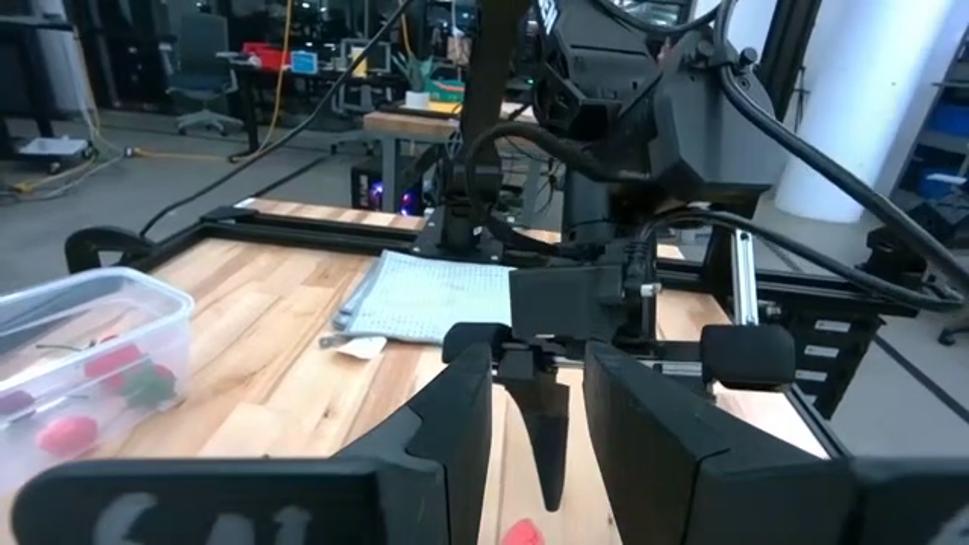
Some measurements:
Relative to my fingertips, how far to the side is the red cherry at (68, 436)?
29.7cm to the left.
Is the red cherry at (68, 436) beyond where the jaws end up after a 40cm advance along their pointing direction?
Nope.
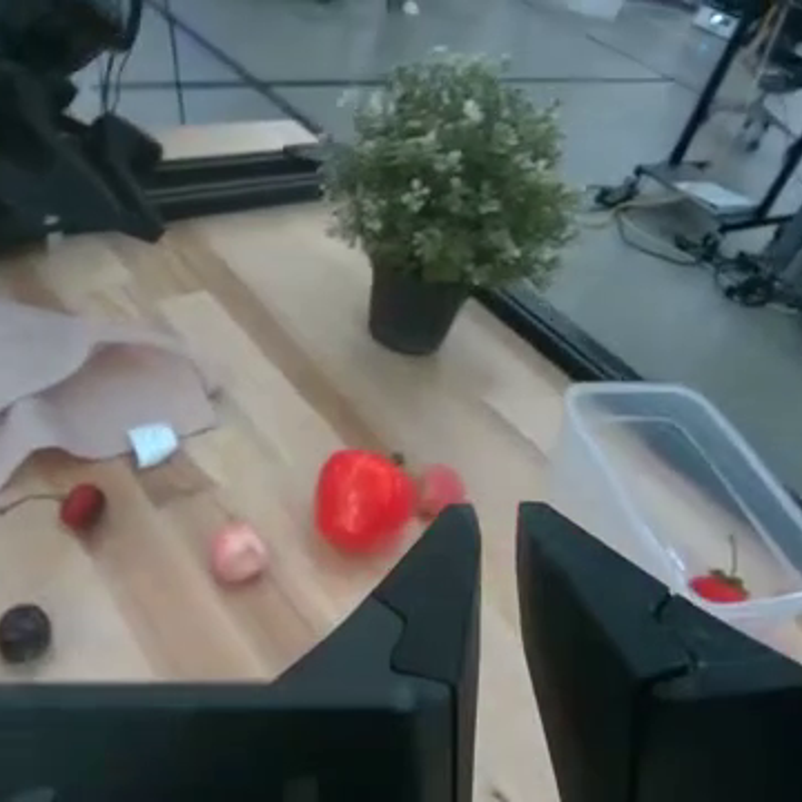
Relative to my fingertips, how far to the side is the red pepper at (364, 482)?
4.6cm to the left.
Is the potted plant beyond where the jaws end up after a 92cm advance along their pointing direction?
Nope.
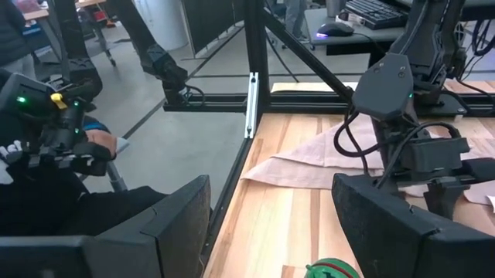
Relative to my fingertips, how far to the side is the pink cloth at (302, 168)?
8.5cm to the right.
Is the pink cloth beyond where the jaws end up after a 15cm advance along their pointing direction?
Yep.
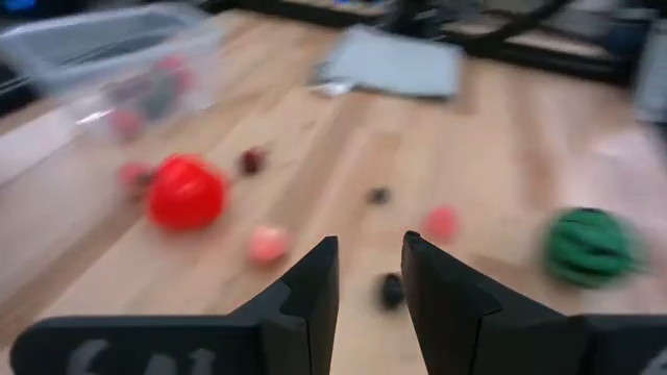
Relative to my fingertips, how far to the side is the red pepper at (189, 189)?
11.8cm to the left.
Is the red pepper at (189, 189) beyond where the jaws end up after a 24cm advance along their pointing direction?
Nope.
